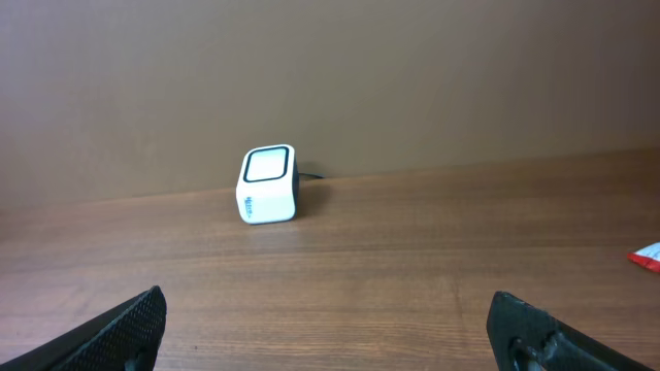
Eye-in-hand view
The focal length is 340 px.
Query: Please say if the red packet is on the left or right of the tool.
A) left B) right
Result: B) right
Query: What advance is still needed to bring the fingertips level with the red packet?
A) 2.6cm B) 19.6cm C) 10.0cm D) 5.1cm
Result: B) 19.6cm
